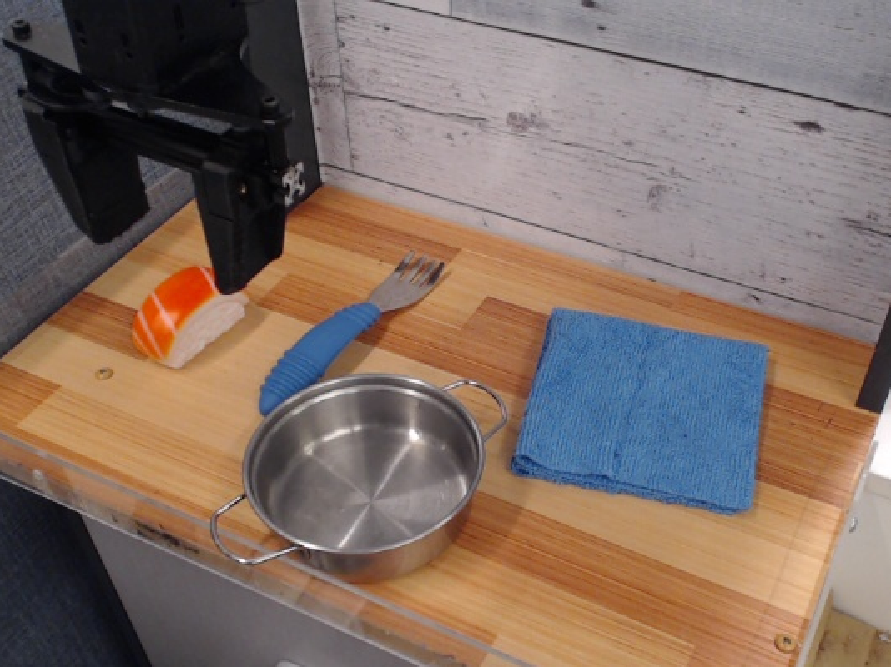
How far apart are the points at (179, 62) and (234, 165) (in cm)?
3.4
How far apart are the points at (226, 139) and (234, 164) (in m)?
0.009
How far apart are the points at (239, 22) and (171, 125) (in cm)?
3.8
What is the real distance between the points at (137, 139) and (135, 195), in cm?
4.5
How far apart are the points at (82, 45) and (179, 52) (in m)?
0.026
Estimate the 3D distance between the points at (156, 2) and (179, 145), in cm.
4.3
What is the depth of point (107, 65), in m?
0.287
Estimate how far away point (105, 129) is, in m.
0.315
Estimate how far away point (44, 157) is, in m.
0.324
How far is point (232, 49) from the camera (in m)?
0.309
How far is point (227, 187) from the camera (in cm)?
29.2
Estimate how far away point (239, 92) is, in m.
0.291
